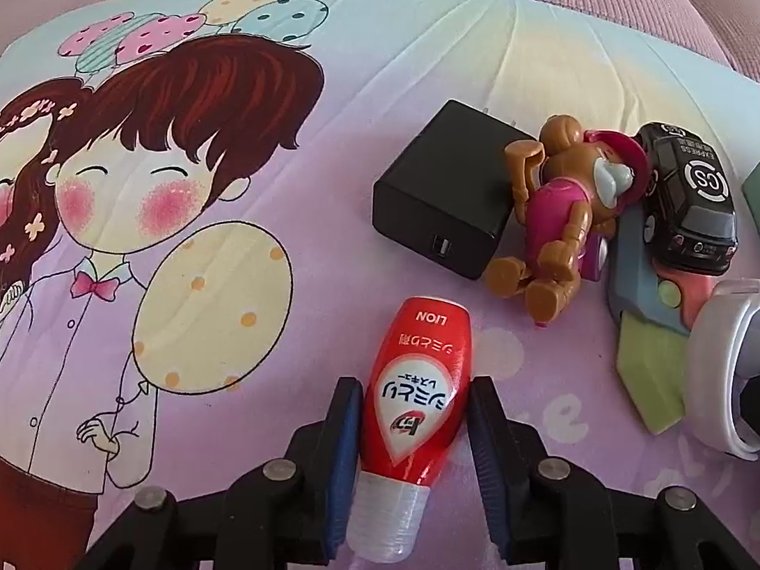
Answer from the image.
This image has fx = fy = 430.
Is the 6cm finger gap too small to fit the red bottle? no
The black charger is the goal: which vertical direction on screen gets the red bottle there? up
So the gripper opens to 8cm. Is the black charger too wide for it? no
